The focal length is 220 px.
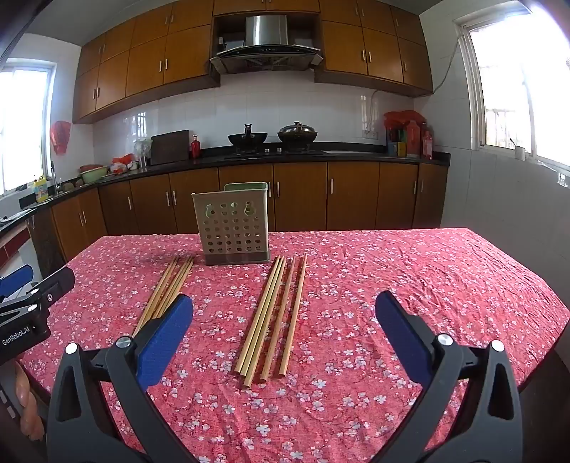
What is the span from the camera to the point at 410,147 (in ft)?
5.44

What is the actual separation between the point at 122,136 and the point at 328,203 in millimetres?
2229

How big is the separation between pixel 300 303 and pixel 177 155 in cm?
198.6

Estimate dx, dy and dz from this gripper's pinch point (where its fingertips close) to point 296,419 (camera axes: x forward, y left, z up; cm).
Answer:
(1.8, -1.0, -13.6)

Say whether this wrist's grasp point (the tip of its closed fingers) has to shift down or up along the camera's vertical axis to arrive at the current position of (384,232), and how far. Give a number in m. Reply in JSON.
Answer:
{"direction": "up", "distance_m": 0.035}

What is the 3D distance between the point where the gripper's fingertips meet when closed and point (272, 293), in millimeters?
206

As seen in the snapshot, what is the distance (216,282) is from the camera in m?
0.36

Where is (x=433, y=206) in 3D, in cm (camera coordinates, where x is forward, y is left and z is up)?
(164.2, -133.3, 22.3)

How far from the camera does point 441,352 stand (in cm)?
5.5

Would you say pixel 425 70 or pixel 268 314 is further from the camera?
pixel 425 70

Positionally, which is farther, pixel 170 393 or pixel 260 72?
pixel 260 72

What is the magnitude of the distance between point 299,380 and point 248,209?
28.1cm

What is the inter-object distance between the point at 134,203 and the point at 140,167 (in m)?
0.57

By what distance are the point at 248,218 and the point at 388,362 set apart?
31.1 cm

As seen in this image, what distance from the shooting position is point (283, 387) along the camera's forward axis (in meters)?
0.18

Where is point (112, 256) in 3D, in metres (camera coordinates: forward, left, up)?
(0.431, 0.436, -0.063)

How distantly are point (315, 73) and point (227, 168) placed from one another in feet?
4.09

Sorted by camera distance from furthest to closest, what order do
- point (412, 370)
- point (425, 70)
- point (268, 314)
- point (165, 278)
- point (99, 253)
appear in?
point (425, 70)
point (99, 253)
point (165, 278)
point (268, 314)
point (412, 370)

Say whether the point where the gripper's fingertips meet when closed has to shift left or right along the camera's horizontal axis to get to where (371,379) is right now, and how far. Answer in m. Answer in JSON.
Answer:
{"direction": "right", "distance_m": 0.090}

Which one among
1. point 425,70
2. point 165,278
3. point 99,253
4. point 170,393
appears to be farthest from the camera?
point 425,70

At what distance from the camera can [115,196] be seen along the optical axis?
4.617ft

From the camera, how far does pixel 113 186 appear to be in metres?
1.38

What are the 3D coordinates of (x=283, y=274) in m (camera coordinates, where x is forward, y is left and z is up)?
(0.381, 0.002, -0.075)

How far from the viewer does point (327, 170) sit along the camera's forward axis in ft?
4.89

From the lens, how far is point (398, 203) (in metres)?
1.61

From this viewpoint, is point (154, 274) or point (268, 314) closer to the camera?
point (268, 314)

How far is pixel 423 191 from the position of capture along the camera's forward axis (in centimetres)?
157.9
